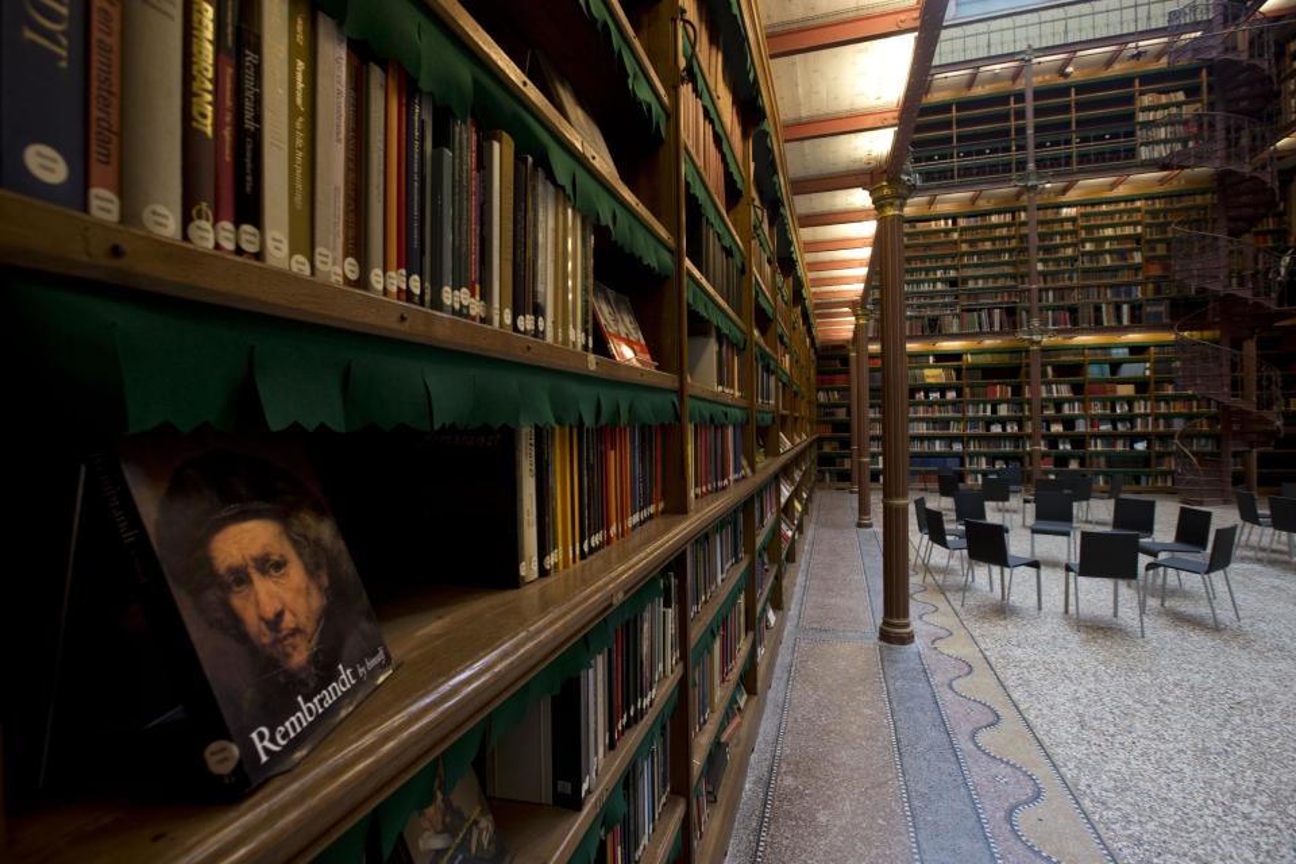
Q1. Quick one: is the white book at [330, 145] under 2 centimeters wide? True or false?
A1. false

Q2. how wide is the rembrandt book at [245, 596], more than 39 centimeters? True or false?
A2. false

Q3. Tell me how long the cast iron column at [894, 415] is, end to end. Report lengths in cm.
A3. 255 centimeters

